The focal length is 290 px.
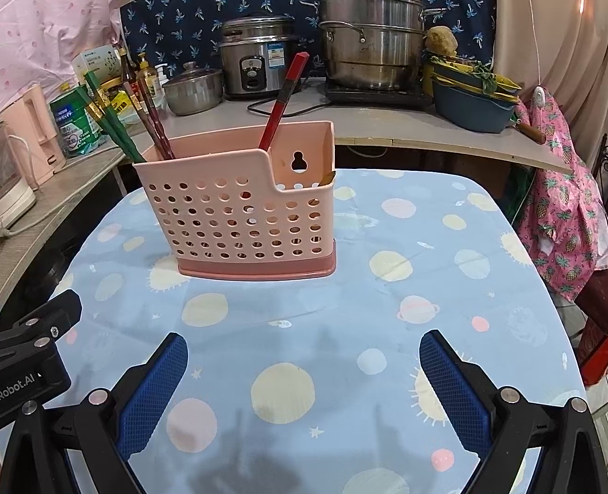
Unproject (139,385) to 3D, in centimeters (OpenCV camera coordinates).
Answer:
(-5.2, 4.3, 7.1)

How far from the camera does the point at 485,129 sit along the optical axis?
1.806ft

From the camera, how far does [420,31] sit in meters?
0.525

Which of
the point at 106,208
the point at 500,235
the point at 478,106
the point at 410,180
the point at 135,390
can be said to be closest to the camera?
the point at 135,390

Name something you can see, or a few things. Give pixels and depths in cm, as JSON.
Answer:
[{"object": "blue planet-print tablecloth", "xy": [348, 315], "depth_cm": 26.2}, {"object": "pink perforated utensil holder", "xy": [237, 223], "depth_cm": 25.9}, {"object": "rice cooker", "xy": [256, 61], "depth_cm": 66.2}]

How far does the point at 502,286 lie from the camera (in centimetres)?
26.5

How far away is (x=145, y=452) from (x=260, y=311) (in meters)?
0.178

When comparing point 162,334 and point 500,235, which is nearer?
point 162,334

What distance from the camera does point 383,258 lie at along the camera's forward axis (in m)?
0.314

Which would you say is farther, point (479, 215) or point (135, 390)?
point (479, 215)

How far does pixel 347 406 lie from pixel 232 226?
0.612 ft

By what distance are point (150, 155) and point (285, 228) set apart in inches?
6.32

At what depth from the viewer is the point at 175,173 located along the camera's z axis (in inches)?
8.93

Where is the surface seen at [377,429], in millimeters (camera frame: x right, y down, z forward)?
(56, 139, 181)

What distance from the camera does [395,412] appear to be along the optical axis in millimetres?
190

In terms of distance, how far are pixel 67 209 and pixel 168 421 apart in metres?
0.410

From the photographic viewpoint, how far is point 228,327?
0.854 ft

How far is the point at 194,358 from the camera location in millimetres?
237
